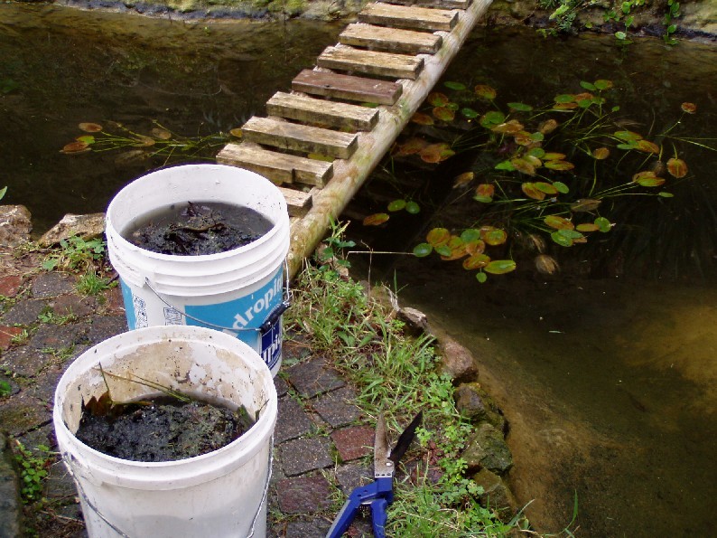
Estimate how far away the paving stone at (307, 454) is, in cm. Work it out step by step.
Opposite edges: (276, 461), (330, 447)
Physical size: about 20.8 cm
Apparent size = sqrt((330 - 276)^2 + (461 - 447)^2) = 56 px
Focal length: about 740 px
Depth = focal length * physical size / apparent size = 740 * 20.8 / 56 = 274.9 cm
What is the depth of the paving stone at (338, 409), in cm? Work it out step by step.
Opposite edges: (312, 407), (353, 392)
Physical size: about 17.5 cm
Apparent size = sqrt((353 - 312)^2 + (407 - 392)^2) = 44 px
Depth = focal length * physical size / apparent size = 740 * 17.5 / 44 = 294.3 cm
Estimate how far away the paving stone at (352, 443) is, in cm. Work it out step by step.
Opposite edges: (331, 437), (374, 437)
Physical size: about 16.6 cm
Apparent size = 374 - 331 = 43 px
Depth = focal length * physical size / apparent size = 740 * 16.6 / 43 = 285.7 cm
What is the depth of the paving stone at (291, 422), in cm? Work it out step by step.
Opposite edges: (287, 395), (287, 440)
Physical size: about 17.6 cm
Apparent size = 440 - 395 = 45 px
Depth = focal length * physical size / apparent size = 740 * 17.6 / 45 = 289.4 cm
